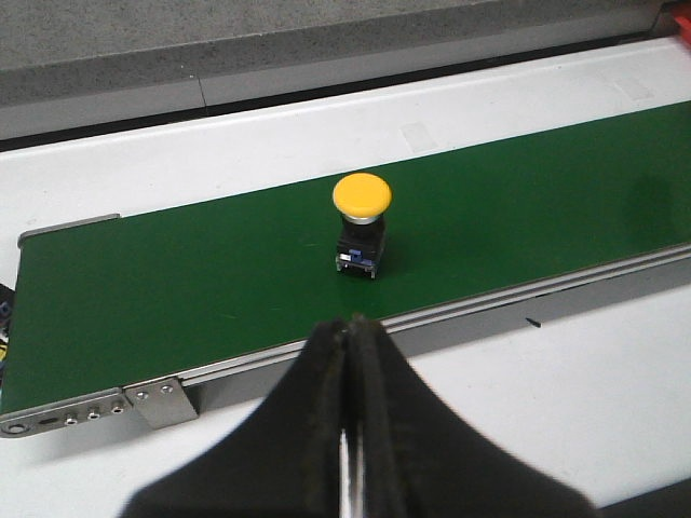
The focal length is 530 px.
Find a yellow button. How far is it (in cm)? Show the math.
Pixel: (361, 193)
Opposite edges: (333, 195), (391, 195)
Size in the image = 391 - 333 = 58 px
True size ≈ 3.8 cm
Depth = focal length × true size / size in the image = 530 × 3.8 / 58 = 34.7 cm
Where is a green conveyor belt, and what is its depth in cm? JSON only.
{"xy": [143, 297], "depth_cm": 38.5}
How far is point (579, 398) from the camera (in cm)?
40.6
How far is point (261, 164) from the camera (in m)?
0.569
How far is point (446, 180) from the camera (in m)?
0.454
